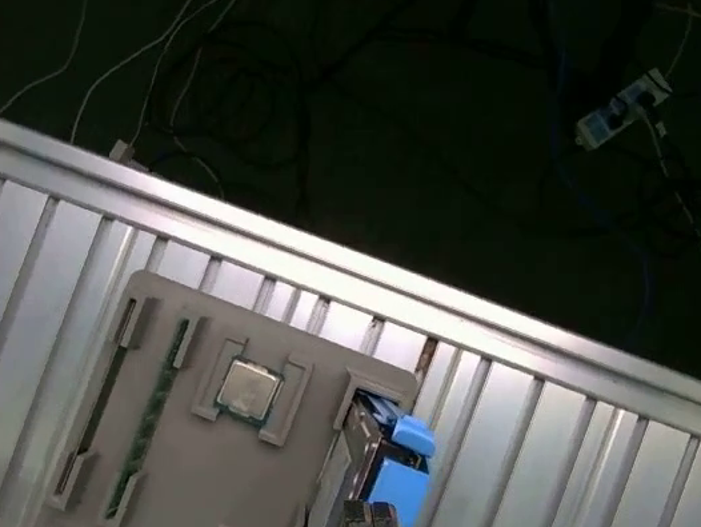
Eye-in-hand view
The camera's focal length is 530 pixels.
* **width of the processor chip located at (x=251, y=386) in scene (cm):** 3.4
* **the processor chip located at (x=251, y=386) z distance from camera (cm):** 34.4
